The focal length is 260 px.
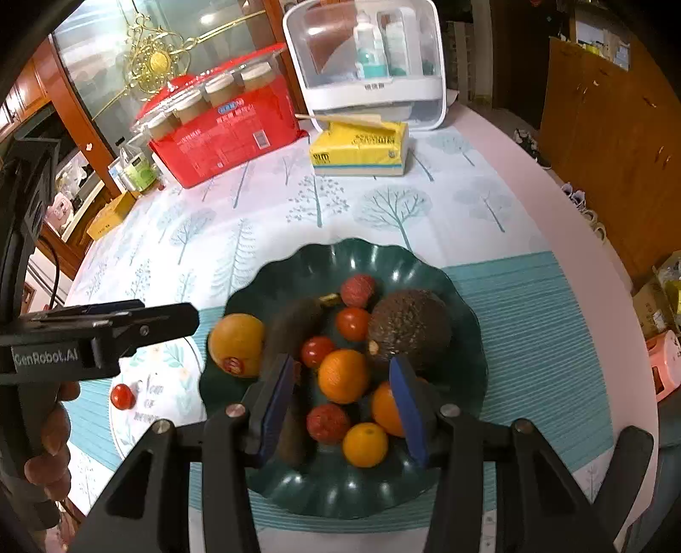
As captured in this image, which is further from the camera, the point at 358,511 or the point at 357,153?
the point at 357,153

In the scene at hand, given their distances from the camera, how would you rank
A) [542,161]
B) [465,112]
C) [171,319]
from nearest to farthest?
[171,319]
[465,112]
[542,161]

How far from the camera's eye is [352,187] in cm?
33.1

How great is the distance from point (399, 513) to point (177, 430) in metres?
0.169

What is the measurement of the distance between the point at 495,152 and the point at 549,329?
314 millimetres

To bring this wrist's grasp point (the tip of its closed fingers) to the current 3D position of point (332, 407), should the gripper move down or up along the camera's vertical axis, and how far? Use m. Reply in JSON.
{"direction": "down", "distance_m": 0.043}

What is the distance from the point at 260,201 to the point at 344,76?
284 mm

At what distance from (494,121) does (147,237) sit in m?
2.718

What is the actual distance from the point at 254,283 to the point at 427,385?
0.654ft

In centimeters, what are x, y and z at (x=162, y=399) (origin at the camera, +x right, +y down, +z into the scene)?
(-20.0, 11.9, 22.2)

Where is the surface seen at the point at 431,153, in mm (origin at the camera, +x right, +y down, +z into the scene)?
(140, -217, 347)

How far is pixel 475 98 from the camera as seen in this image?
6.765 ft

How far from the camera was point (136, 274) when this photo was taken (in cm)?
35.1

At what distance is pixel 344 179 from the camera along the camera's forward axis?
345mm

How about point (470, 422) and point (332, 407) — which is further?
point (332, 407)

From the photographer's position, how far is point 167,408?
0.709 feet

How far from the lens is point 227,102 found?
32.8 cm

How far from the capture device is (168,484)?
0.043 meters

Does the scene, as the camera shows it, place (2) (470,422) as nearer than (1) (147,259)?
Yes

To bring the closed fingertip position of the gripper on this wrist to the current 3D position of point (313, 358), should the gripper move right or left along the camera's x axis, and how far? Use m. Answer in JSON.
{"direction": "left", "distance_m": 0.022}

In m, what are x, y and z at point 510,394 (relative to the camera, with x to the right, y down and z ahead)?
(0.137, 0.082, 0.166)

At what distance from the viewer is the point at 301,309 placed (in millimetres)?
213

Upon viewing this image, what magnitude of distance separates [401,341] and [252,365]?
11.5 centimetres

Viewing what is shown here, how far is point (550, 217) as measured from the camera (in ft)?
0.802

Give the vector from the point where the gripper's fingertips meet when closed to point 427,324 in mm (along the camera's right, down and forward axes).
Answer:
(51, -17, 23)

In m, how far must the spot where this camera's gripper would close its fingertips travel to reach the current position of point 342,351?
0.044

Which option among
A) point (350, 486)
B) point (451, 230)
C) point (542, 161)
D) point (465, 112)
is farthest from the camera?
point (542, 161)
